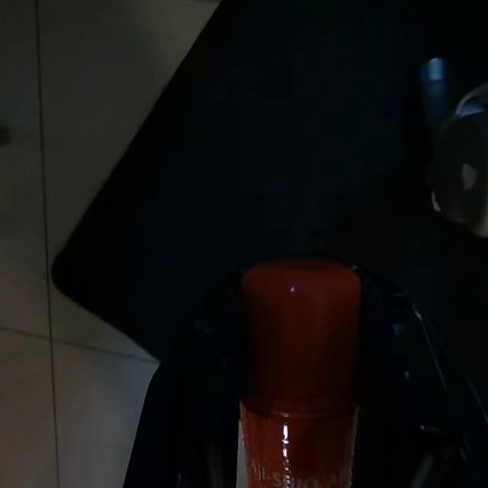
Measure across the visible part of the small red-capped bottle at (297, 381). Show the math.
True size: about 2.1 cm
Opposite edges: (247, 381), (354, 382)
Size in the image = sqrt((354 - 247)^2 + (382 - 381)^2) = 107 px
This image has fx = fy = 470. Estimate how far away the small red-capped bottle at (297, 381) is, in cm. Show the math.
Depth = focal length * true size / size in the image = 470 * 2.1 / 107 = 9.2 cm
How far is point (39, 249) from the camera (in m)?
0.79
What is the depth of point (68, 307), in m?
0.80
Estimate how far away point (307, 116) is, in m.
0.61
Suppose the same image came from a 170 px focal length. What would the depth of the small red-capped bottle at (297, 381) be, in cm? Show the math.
Depth = focal length * true size / size in the image = 170 * 2.1 / 107 = 3.3 cm
